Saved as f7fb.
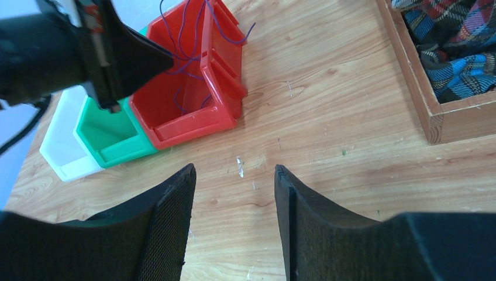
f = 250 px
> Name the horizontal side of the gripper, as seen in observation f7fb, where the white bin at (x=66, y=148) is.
left
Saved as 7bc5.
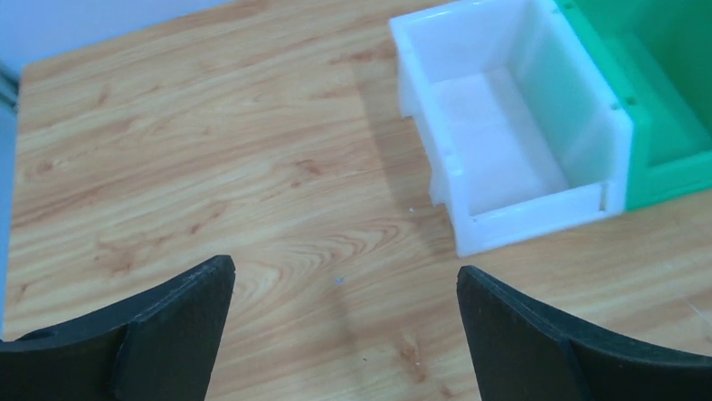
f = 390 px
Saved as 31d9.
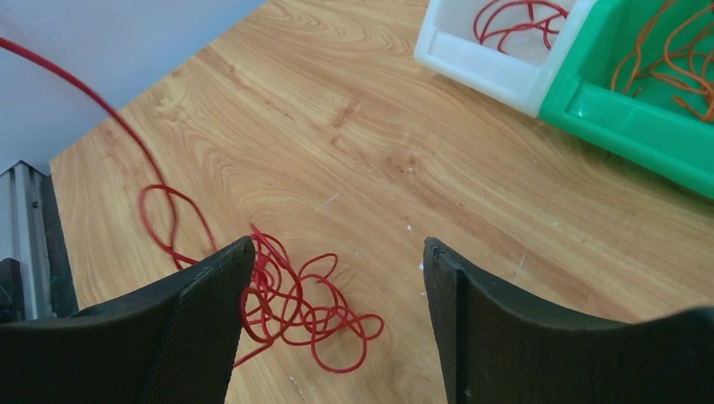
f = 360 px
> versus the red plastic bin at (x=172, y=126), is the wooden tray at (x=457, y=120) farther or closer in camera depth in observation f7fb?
closer
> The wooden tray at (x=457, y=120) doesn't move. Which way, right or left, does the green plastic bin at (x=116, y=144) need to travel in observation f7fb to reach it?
right
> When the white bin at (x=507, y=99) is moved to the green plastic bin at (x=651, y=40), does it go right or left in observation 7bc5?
right
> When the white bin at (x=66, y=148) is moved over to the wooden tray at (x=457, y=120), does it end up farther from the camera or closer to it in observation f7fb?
closer
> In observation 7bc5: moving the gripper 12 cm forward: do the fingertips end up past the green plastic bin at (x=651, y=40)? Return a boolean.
false
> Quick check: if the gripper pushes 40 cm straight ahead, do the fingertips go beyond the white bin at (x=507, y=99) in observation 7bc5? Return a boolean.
true
